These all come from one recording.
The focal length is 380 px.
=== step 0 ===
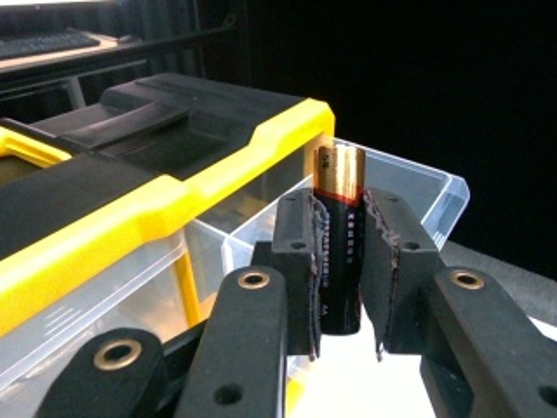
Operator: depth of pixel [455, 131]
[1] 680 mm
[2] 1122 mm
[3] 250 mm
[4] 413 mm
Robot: 2
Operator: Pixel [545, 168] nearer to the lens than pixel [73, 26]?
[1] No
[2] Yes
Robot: 2
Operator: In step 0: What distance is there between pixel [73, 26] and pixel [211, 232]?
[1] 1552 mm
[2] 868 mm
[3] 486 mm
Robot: 1
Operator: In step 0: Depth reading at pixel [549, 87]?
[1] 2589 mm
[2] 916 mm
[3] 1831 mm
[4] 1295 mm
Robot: 2
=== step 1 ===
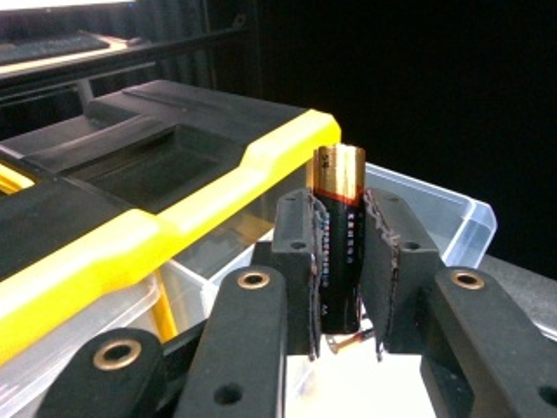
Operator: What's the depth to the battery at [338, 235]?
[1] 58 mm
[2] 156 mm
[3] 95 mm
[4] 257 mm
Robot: 3
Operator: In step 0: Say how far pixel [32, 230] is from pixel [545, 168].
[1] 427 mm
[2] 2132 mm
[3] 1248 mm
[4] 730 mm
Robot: 3
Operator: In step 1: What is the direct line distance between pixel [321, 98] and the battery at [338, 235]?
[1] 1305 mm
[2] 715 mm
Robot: 1
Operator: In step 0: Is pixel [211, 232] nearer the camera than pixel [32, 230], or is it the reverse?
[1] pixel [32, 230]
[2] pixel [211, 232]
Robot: 1
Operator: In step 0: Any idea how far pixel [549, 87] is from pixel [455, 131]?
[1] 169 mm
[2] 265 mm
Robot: 2
